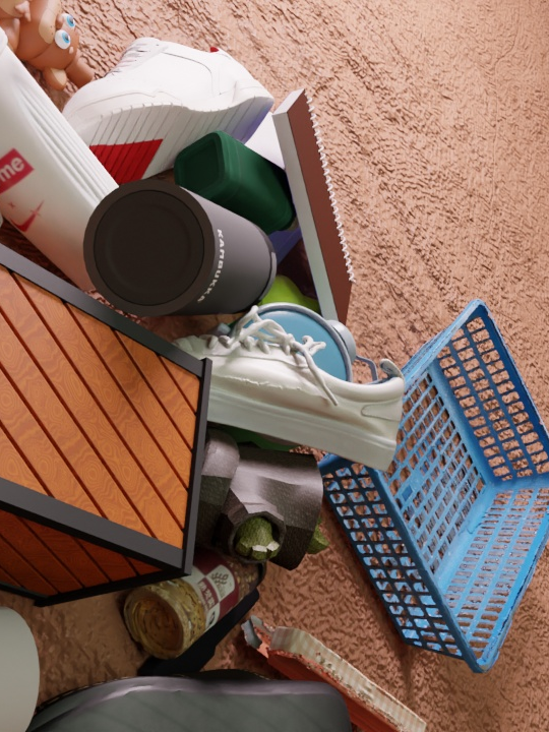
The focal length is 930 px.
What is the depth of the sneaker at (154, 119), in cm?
79.5
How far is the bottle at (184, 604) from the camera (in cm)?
68.0
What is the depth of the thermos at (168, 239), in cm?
67.3
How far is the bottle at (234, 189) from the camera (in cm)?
82.1
